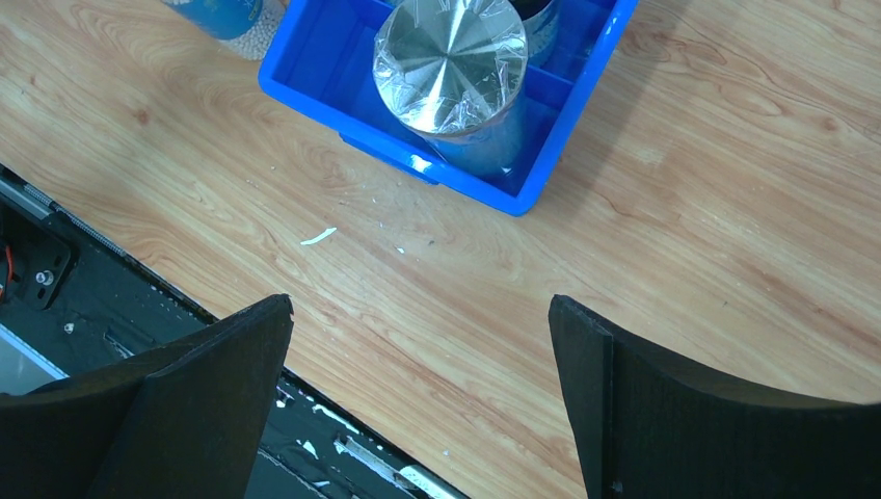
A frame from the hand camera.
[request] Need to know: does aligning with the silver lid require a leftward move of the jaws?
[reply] no
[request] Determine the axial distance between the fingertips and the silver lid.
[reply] approximately 4.4 inches
